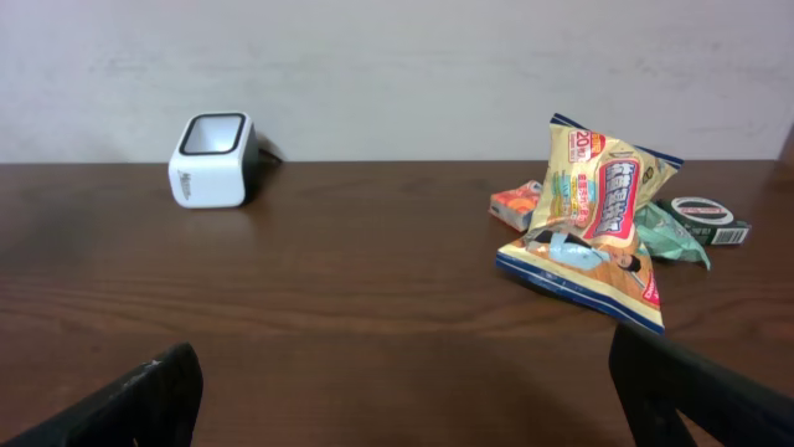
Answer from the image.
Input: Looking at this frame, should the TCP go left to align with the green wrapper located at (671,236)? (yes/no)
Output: No.
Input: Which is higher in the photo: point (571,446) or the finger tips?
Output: The finger tips.
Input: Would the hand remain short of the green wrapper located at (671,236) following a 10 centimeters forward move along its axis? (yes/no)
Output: Yes.
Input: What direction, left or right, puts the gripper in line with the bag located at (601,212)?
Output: Right.
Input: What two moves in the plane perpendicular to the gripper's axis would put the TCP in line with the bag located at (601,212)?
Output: 181 millimeters right; 68 millimeters down.
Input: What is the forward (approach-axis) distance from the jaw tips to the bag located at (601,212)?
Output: Around 254 millimeters.
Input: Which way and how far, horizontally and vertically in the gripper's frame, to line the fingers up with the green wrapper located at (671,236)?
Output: 257 millimeters right; 95 millimeters down.
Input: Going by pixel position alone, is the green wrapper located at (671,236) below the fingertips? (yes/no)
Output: No.
